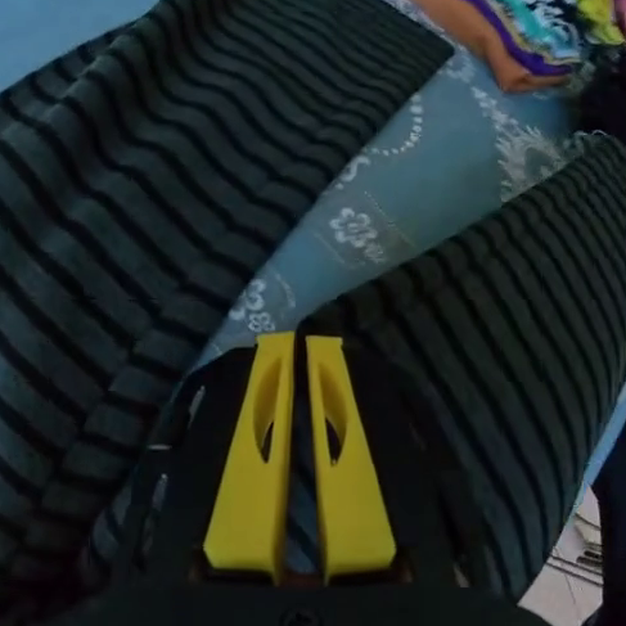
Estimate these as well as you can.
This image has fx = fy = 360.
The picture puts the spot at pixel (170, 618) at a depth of 4.1 cm.
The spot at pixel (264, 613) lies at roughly 4.4 cm from the camera.
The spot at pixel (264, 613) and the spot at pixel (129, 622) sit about 2.3 cm from each other.
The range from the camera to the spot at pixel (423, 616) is 4.3 cm.
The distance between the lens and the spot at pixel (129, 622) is 3.9 cm.
